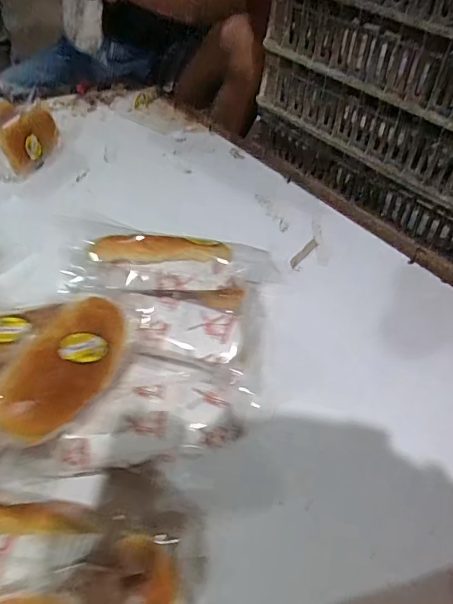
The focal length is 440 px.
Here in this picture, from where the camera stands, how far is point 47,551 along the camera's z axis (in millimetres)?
252

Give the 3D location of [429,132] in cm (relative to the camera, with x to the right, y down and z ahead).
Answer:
(26.1, -21.7, 56.2)

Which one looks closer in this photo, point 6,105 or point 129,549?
point 129,549

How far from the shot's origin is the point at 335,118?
2.198 feet

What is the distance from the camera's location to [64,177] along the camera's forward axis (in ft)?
2.266

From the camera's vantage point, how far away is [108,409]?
0.356 meters

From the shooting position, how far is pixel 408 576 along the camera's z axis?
32.5 cm

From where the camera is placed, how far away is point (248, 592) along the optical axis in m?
0.308

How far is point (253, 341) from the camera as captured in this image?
0.462 meters

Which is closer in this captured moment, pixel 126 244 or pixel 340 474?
pixel 340 474

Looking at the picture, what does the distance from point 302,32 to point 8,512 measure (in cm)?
71.7

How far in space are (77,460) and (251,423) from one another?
14.7 centimetres

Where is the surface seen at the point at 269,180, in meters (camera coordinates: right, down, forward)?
(0.071, -0.199, 0.730)

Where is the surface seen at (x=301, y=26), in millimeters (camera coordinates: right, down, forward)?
(112, -408, 669)

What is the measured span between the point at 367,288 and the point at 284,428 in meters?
0.248

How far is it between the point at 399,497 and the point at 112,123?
76.2cm

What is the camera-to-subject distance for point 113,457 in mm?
337

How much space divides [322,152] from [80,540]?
631mm

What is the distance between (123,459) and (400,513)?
232mm

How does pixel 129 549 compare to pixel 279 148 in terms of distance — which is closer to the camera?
pixel 129 549

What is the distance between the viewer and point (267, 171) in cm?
74.9

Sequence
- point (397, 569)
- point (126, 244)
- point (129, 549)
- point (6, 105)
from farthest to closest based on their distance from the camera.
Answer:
point (6, 105) > point (126, 244) > point (397, 569) > point (129, 549)

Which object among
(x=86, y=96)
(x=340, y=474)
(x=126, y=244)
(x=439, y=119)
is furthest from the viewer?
(x=86, y=96)
